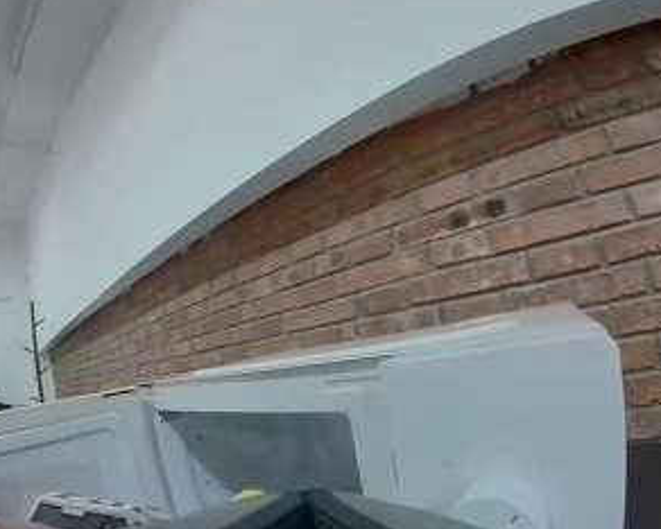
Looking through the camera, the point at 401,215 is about 70.6 cm away.
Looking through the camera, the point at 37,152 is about 251.8 cm away.
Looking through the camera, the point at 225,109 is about 88.1 cm away.
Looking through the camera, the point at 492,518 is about 10.0 cm away.
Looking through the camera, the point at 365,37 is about 62.6 cm away.
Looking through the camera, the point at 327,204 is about 82.2 cm away.
